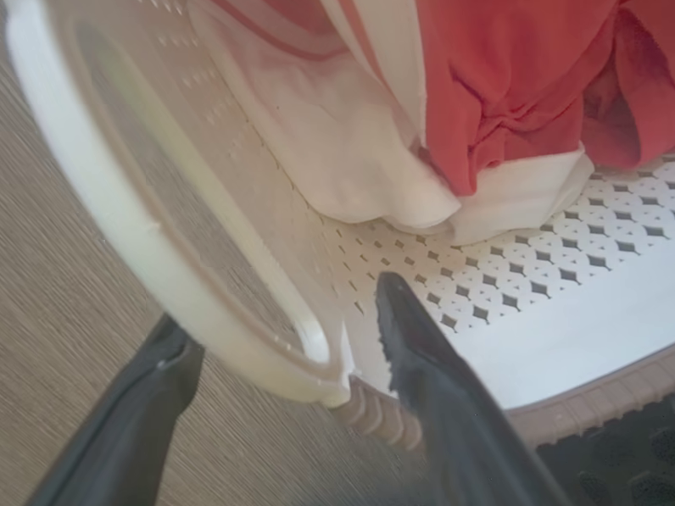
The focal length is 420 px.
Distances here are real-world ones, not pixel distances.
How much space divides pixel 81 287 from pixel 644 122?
30.1 cm

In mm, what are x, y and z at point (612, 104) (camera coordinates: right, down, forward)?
(118, -64, 182)

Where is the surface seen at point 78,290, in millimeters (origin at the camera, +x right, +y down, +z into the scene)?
(-160, 23, 244)

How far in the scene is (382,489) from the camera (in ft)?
1.18

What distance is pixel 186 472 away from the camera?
1.044ft

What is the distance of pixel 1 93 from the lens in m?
0.19

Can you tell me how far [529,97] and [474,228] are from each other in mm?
56

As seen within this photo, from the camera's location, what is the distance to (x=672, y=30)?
0.17 metres

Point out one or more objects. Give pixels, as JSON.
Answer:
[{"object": "white side handle", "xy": [105, 178]}]

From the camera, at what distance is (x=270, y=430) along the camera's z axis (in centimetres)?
31.5

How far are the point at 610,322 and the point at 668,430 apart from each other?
0.704 feet

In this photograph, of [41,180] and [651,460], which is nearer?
[41,180]

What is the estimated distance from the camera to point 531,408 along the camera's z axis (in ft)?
0.44

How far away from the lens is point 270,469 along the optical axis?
1.088 ft

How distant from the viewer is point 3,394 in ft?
0.87

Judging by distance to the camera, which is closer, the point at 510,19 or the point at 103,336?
the point at 510,19

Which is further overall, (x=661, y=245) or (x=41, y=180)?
(x=41, y=180)

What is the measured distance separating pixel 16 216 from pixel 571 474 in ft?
1.28
